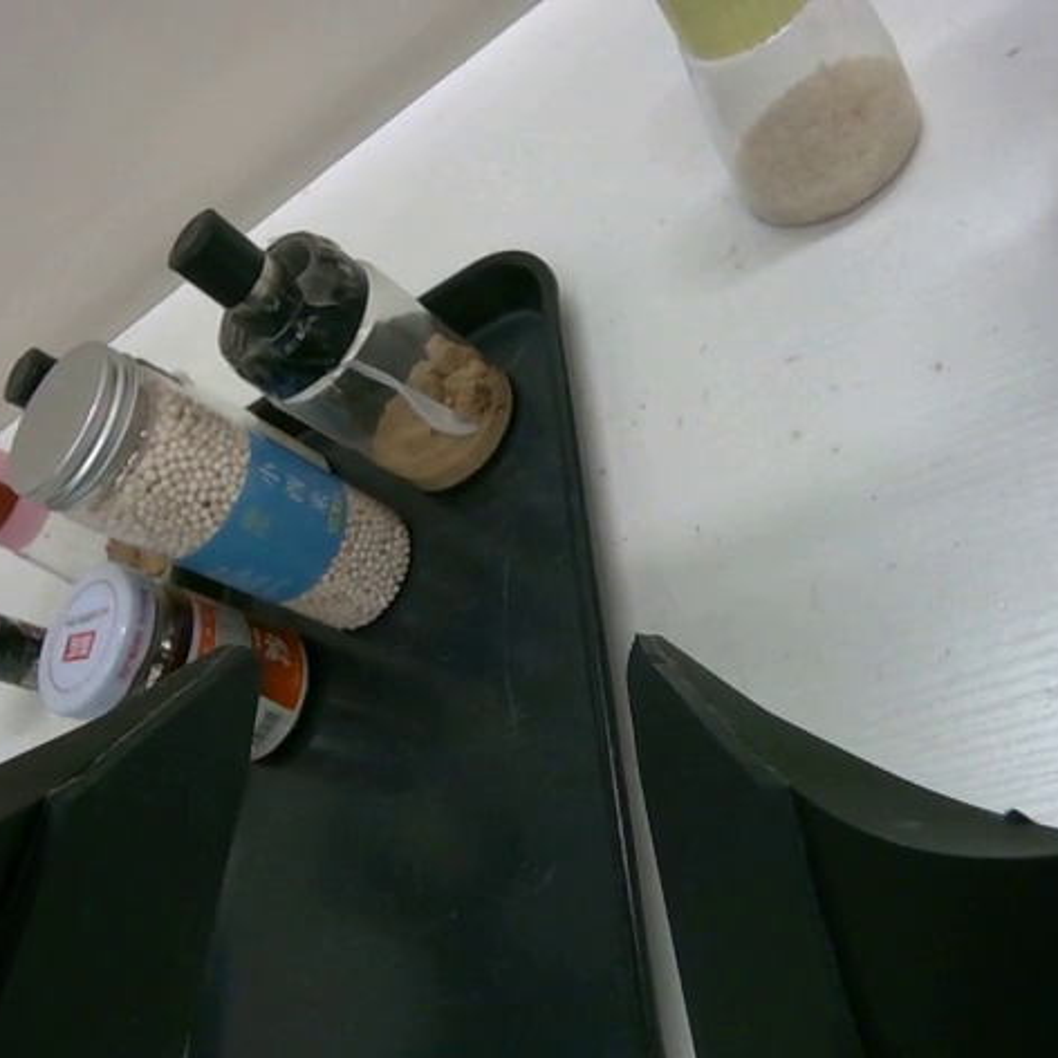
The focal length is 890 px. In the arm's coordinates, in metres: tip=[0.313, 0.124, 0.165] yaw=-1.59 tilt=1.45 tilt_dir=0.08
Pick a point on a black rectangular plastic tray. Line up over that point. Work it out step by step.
Black rectangular plastic tray: pixel (429, 913)
Spot straight below the gripper: (783, 818)
Gap right in the image ~ -0.130 m
Gap up in the image ~ -0.012 m
Image right, in the arm's axes = (cos(yaw), sin(yaw)) = (cos(-1.59), sin(-1.59)) = (-0.019, -1.000)
Image up, in the arm's axes = (-sin(yaw), cos(yaw)) = (1.000, -0.019)
Move = gap right * image right + gap up * image up = -0.130 * (-0.019, -1.000) + (-0.012) * (1.000, -0.019) = (-0.010, 0.130) m
Target = tip + move = (0.313, 0.124) + (-0.010, 0.130) = (0.303, 0.254) m
Length of the move = sqrt((-0.010)**2 + 0.130**2) = 0.130 m
Lined up to begin with (within 0.02 m)? 0.130 >= 0.02, so no
